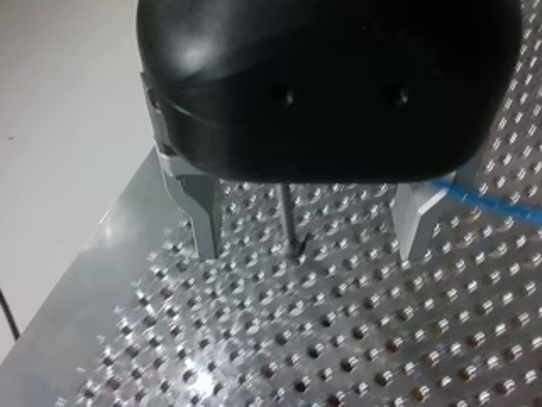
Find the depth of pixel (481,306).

About 29.7 centimetres.

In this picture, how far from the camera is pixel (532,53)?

It's roughly 40.4 centimetres from the lens.

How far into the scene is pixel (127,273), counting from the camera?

I'd say 33.9 centimetres.

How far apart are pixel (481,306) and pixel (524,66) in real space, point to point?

It comes to 20.4 centimetres.

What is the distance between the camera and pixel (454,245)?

Maybe 32.1 centimetres.

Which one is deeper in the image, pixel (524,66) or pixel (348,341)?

Pixel (524,66) is the more distant one.

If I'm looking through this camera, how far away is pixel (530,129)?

That's 36.2 centimetres.

